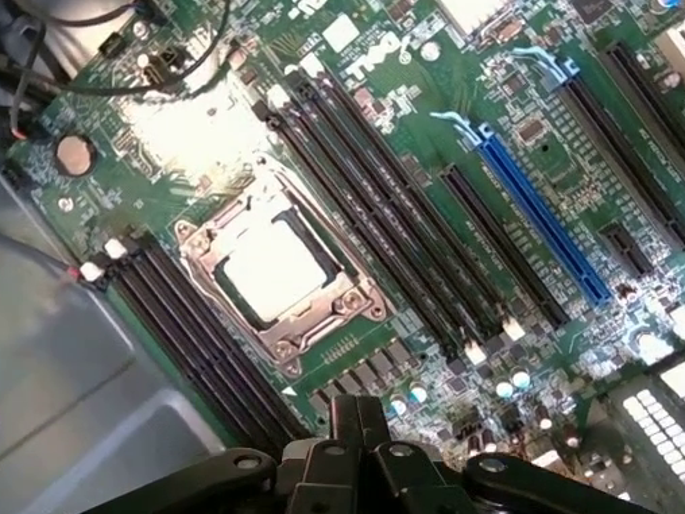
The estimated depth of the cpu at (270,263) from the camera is 10 inches.
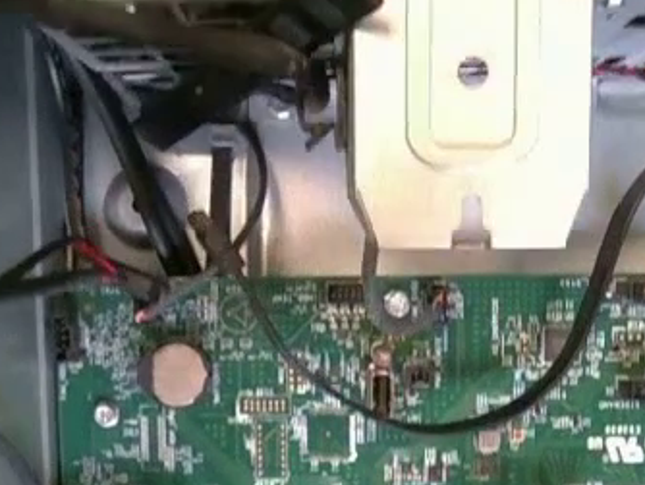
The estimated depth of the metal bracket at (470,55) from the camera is 6 inches.
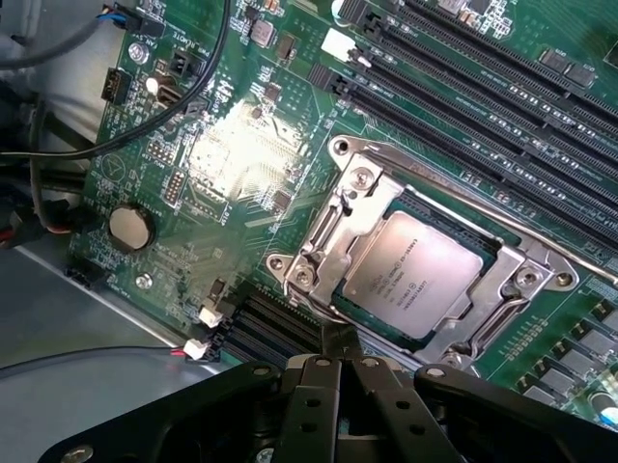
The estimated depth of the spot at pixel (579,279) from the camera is 5 inches.
